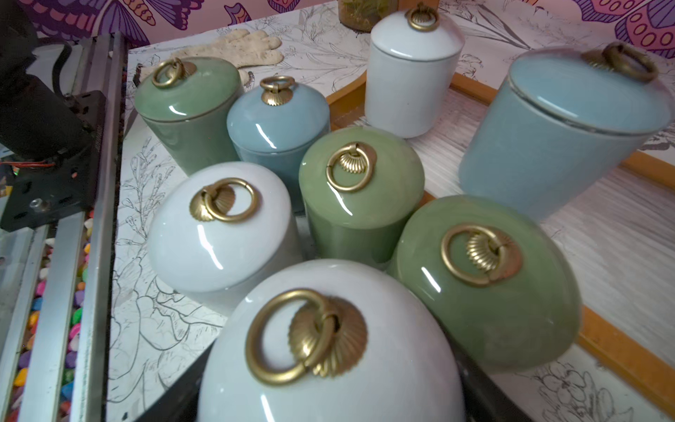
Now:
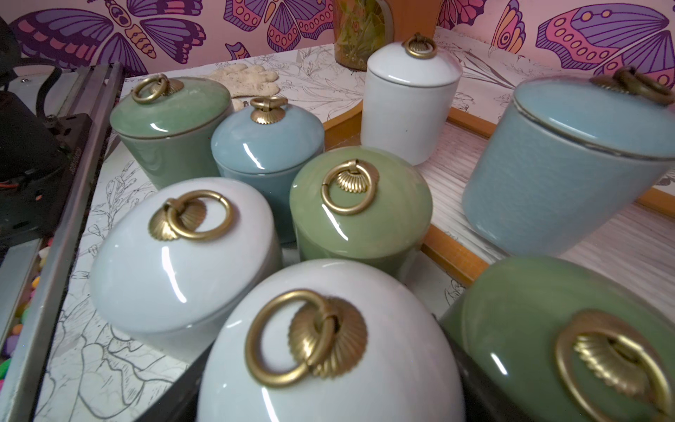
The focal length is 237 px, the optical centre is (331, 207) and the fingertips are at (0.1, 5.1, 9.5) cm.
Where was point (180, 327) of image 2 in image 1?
[219, 289]
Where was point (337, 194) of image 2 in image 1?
[339, 174]
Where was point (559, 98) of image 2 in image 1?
[549, 75]
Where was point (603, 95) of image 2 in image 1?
[590, 72]
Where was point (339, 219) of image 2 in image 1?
[342, 196]
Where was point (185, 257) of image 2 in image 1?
[221, 236]
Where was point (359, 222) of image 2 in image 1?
[359, 198]
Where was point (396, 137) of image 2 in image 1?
[398, 110]
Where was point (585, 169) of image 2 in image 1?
[565, 144]
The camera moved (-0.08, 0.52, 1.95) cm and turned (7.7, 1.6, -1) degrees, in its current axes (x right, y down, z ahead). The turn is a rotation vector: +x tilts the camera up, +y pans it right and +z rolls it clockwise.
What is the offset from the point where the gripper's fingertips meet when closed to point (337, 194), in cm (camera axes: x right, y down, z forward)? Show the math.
Same point in image 1: (339, 174)
Lens distortion: small, but non-square pixels can throw off triangulation
Depth ≈ 11.1 cm
Right of the camera = (x − centre x) × depth ÷ focal length = (337 − 331) × 11.1 ÷ 237 = 0.3 cm
Down from the camera = (y − centre y) × depth ÷ focal length = (194 − 207) × 11.1 ÷ 237 = -0.6 cm
From the fingertips = (right, down, depth) − fingertips = (0.3, -0.6, 11.1) − (0.1, 5.1, 9.5) = (0.2, -5.7, 1.6) cm
Is that point where the fingertips would close? no
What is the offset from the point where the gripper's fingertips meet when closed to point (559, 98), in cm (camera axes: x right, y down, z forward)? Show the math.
Same point in image 1: (549, 75)
Lens distortion: small
Corrected for the turn = (549, 75) rotated by (-7.7, -1.6, 1) degrees = (526, 120)
Parallax in x = 526 − 559 = -33 px
Pixels from centre = 526 − 331 = 195 px
Depth = (focal length × move right − pixels from centre × move ahead) ÷ parallax = (237 × (-0.08) − 195 × 1.95) ÷ (-33) = (-18.96 − 380.25) ÷ (-33) = -399.21 ÷ (-33) = 12.1 cm
Right of the camera ≈ 11.7 cm
Down from the camera ≈ -5.2 cm
From the fingertips = (right, down, depth) − fingertips = (11.7, -5.2, 12.1) − (0.1, 5.1, 9.5) = (11.6, -10.3, 2.6) cm
Is that point where the fingertips would close? no
